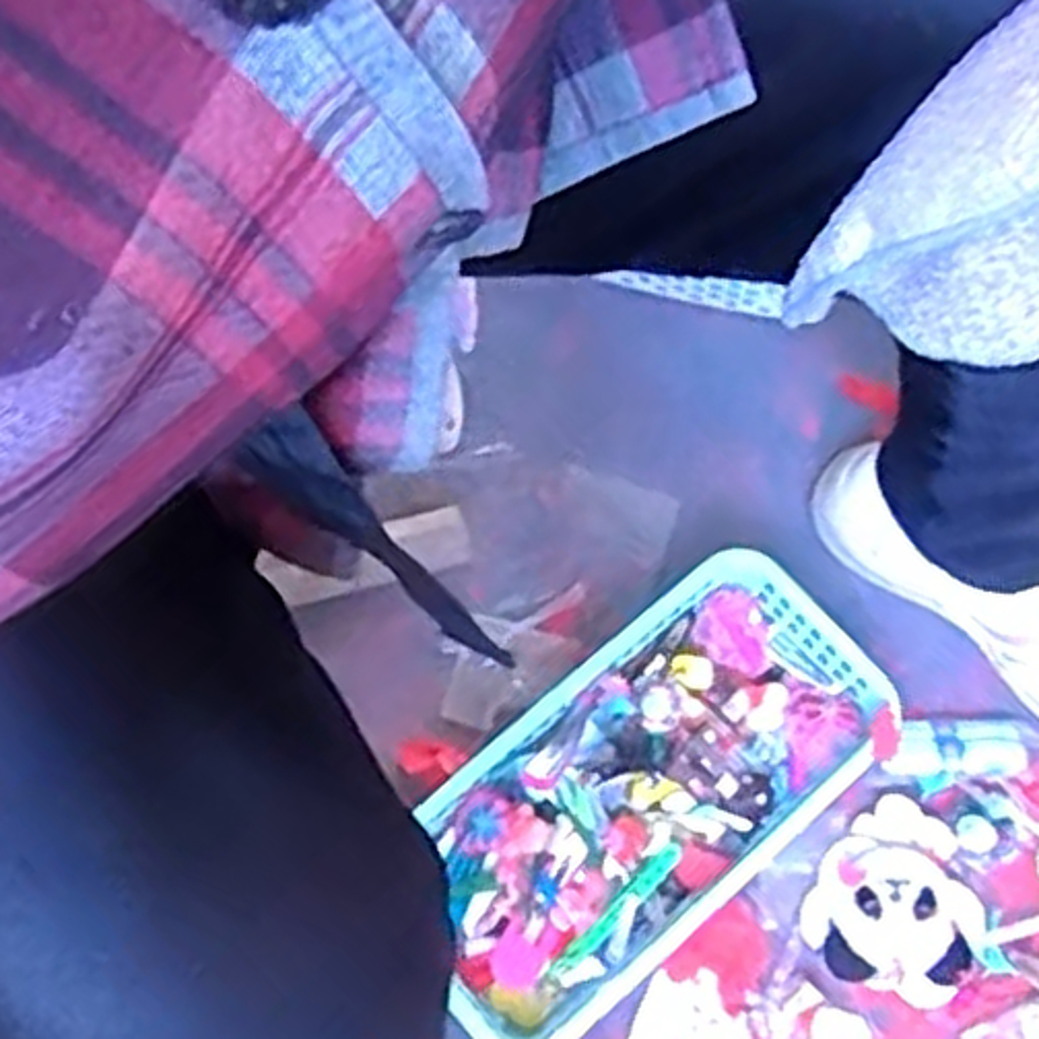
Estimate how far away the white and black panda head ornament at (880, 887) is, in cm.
66.9
